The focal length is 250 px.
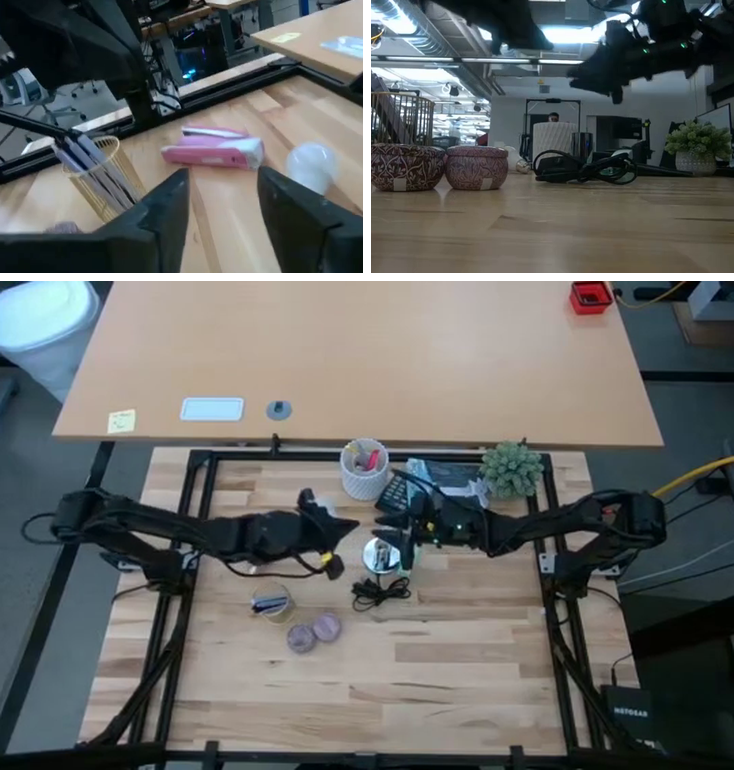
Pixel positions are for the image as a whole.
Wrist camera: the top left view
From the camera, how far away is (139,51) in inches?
4.41

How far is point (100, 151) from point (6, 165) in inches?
14.65

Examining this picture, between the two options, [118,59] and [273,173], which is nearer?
[273,173]

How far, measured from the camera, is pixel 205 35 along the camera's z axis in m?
2.631

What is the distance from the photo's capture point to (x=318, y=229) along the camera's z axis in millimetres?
59

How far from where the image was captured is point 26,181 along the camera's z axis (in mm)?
560

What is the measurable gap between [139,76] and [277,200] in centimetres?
7.7

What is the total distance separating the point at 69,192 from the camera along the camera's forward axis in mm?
472

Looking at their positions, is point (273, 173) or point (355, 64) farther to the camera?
point (355, 64)

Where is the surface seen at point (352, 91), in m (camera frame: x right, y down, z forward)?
(0.287, -0.075, 0.402)

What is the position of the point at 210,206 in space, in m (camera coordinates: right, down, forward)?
(0.039, 0.091, 0.330)

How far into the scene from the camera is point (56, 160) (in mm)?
575

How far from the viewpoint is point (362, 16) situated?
2.496 feet

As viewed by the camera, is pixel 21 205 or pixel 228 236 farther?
pixel 21 205

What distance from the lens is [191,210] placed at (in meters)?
0.335

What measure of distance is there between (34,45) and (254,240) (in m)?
0.258

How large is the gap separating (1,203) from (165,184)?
558 mm
